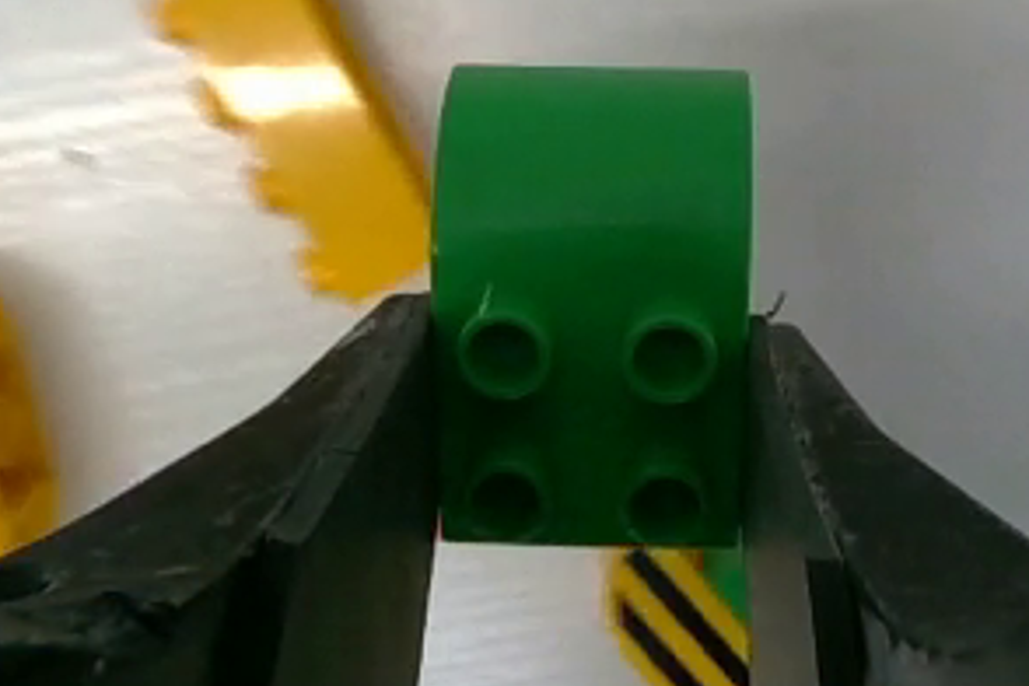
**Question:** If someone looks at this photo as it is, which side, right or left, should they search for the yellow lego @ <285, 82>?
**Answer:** Left

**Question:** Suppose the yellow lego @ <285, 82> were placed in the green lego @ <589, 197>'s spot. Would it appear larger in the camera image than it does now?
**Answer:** Yes

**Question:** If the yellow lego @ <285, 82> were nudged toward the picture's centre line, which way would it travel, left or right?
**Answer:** Right

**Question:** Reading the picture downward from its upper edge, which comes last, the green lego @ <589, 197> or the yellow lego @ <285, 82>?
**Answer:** The green lego

